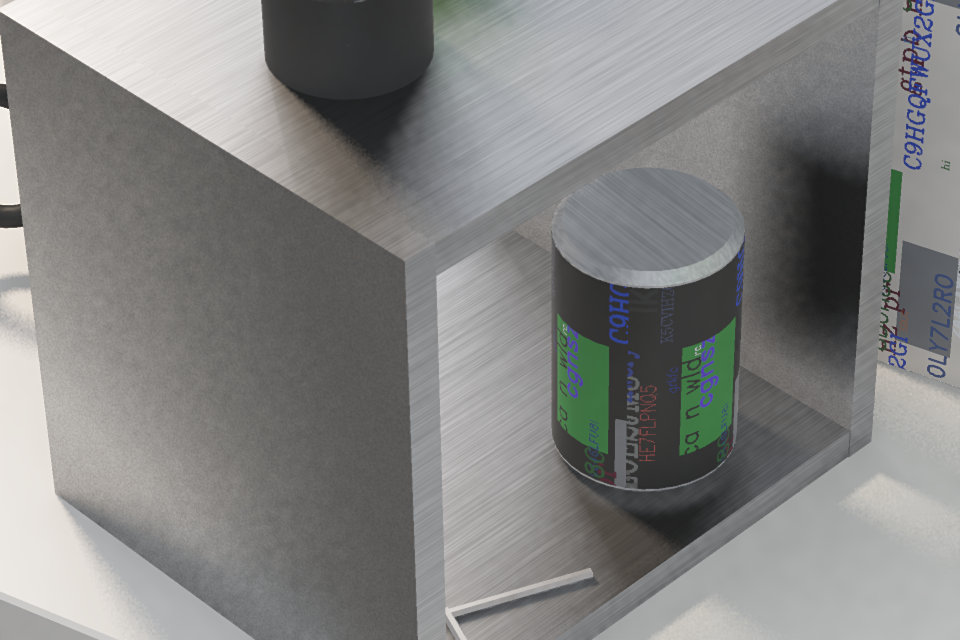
If I'm looking through this camera, how far away is the hex key seen at (510, 598)? Reply in plain English. About 133 cm from the camera.
For this image, is the camera closer to point (6, 230) or not, when compared with point (224, 457)? nope
Find the depth of point (477, 109). Reply in plain English. Depth: 121 cm.
From where this photo was taken, how far away is the can seen at (646, 328)? Reply in plain English. About 132 cm from the camera.
At what distance from the camera does point (226, 367) appear? Reply in plain English. It's roughly 126 cm from the lens.
